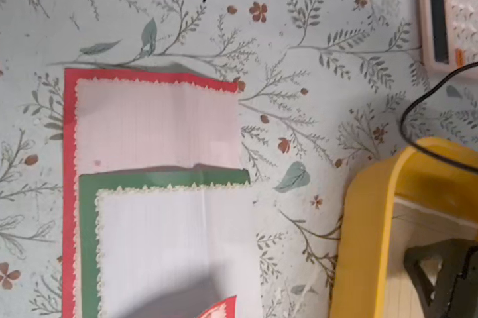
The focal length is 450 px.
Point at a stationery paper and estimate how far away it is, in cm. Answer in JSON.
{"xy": [166, 225], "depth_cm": 29.1}
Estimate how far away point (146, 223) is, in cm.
28.7
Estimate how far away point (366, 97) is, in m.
0.381
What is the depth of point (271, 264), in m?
0.325
